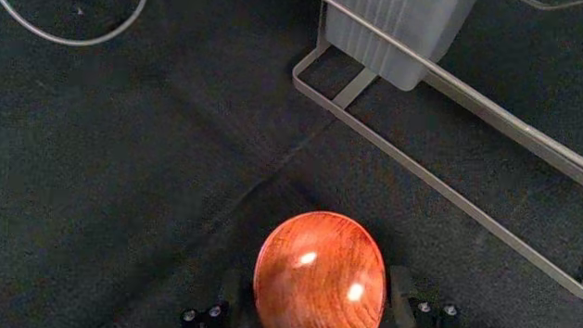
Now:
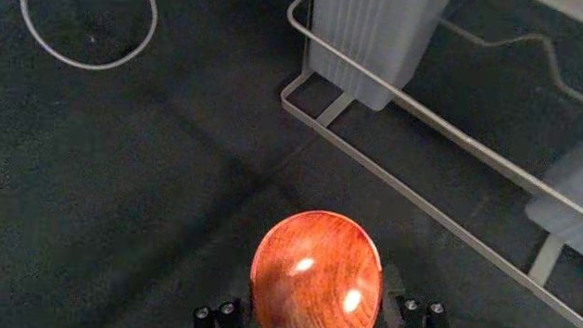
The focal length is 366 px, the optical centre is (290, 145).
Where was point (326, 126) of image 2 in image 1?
[344, 108]
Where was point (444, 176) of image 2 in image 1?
[481, 166]
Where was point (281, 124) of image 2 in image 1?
[292, 106]
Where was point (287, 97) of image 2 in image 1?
[300, 75]
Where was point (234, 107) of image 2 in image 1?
[238, 87]
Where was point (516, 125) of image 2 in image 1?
[565, 105]
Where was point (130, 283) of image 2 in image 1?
[123, 290]
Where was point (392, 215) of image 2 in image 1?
[421, 212]
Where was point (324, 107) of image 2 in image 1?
[343, 85]
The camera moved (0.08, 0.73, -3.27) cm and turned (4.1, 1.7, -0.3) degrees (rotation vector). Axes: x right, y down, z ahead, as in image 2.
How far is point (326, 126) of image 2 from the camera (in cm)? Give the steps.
Same point in image 1: (344, 108)
Lens distortion: small
Corrected for the turn = (344, 108) rotated by (-4.1, -1.7, 0.3) degrees = (333, 135)
Shift in y = 135 − 126 = 9 px, too small to triangulate
Estimated depth ≈ 26.2 cm
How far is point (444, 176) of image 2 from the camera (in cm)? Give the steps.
Same point in image 1: (481, 166)
Lens distortion: small
Corrected for the turn = (481, 166) rotated by (-4.1, -1.7, 0.3) degrees = (468, 193)
Shift in x = 468 − 444 = 24 px
Pixels from centre = 468 − 290 = 178 px
Depth = (focal length × move right − pixels from centre × move ahead) ÷ shift = (366 × 0.08 − 178 × (-3.27)) ÷ 24 = (29.28 − (-582.06)) ÷ 24 = 611.34 ÷ 24 = 25.5 cm
